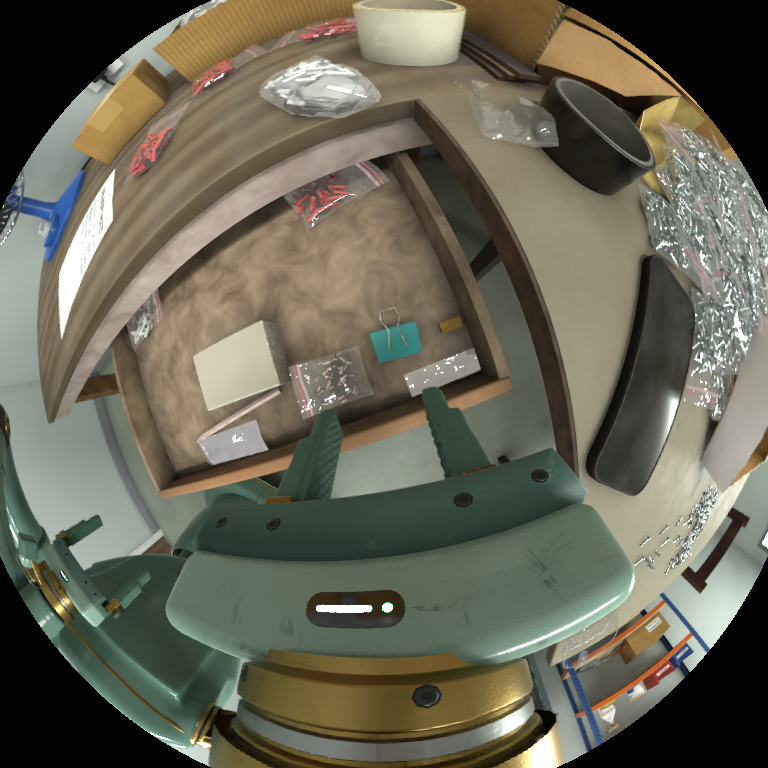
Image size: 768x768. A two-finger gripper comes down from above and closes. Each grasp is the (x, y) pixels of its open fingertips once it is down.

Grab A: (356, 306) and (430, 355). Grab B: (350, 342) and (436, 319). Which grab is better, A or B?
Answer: B

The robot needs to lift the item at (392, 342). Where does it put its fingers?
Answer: [[363, 345], [429, 333]]

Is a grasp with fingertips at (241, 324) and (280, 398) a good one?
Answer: Yes

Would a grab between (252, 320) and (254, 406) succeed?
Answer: Yes

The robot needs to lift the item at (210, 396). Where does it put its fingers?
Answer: [[234, 329], [256, 405]]

